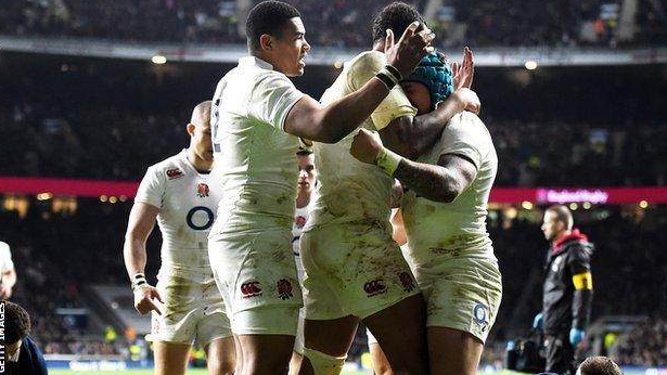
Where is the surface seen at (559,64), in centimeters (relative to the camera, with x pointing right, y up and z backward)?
(616, 336, -2974)

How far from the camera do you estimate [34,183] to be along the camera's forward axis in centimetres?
3041

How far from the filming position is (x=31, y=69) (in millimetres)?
31548

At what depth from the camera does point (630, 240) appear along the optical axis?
32452 mm

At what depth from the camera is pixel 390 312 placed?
4755mm

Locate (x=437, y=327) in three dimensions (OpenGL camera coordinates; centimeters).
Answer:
(46, -61, -477)

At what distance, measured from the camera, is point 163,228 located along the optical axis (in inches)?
288

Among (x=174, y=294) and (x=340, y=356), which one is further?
(x=174, y=294)

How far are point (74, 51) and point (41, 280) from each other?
6.33 m

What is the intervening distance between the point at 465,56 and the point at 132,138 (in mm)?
27879

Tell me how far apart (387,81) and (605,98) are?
3030 cm

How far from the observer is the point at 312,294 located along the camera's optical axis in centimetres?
511

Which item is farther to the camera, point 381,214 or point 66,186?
point 66,186

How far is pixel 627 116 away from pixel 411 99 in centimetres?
3025

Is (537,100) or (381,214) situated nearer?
(381,214)

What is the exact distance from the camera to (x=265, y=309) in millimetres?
4707

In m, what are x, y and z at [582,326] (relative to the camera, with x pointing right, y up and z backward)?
(2.34, -1.31, -10.24)

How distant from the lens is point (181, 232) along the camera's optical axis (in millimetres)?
7225

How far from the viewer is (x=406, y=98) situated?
16.1 ft

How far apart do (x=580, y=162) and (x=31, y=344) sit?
28.3m

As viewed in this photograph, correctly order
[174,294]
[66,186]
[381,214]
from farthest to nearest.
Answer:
[66,186]
[174,294]
[381,214]

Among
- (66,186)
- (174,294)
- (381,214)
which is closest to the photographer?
(381,214)

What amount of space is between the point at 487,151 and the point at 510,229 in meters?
28.5
